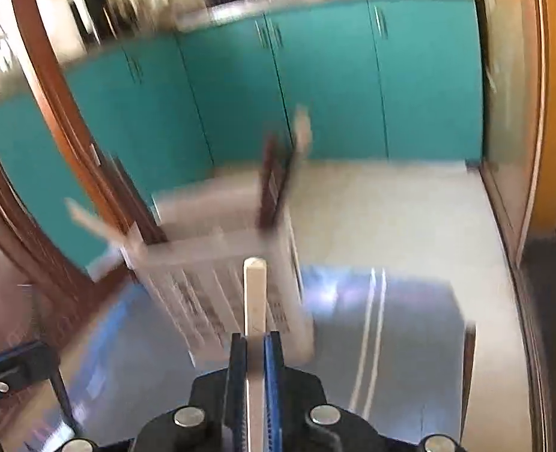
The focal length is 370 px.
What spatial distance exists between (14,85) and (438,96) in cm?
147.1

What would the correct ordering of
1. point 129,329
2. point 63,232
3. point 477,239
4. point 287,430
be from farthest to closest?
point 477,239 → point 63,232 → point 129,329 → point 287,430

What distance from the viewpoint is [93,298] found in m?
0.39

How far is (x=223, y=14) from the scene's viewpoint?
4.507 feet

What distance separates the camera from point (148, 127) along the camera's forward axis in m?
1.36

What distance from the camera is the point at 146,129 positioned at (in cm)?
135.1

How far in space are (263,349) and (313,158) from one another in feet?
5.28

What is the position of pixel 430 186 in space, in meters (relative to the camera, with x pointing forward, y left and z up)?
(1.438, -0.633, 0.170)

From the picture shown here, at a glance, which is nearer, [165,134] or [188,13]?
[165,134]

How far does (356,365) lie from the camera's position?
328mm

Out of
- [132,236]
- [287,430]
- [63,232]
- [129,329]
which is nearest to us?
[287,430]

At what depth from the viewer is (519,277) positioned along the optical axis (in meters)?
0.92

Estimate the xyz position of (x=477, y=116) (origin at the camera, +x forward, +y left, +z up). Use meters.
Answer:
(1.309, -0.817, 0.458)

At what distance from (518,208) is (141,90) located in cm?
137.3

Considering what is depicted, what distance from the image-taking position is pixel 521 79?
81.1cm

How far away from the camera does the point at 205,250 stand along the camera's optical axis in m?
0.28

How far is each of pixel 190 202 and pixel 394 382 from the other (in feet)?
0.83

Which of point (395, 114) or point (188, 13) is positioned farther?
point (188, 13)

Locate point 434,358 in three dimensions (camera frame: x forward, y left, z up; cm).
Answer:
(30.8, -14.8, -12.1)

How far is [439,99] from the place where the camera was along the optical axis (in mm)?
1332

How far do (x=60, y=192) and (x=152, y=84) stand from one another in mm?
631

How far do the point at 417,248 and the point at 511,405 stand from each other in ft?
2.00

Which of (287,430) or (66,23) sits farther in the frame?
(66,23)
